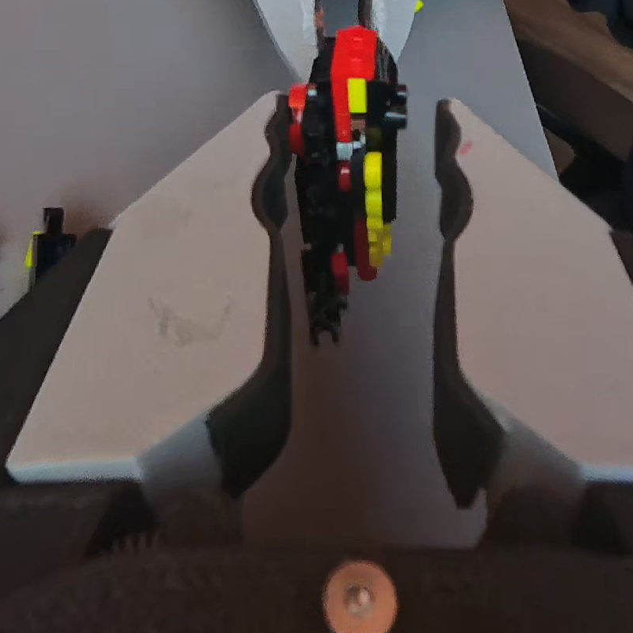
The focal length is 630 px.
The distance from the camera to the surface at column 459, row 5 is 12.8 inches.
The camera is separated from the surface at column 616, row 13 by 14.7 inches.
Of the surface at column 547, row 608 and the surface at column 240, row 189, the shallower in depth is the surface at column 547, row 608.
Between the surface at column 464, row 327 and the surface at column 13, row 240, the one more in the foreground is the surface at column 464, row 327.
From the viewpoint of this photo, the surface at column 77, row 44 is 7.1 inches away.
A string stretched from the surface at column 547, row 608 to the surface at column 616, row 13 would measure 16.9 inches.
